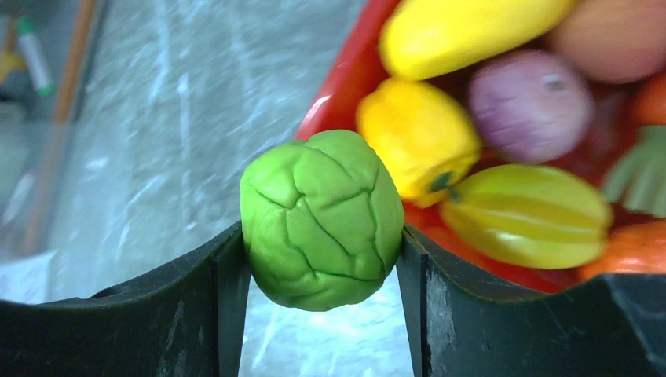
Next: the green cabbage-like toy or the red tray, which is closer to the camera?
green cabbage-like toy
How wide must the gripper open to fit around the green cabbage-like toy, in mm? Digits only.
59
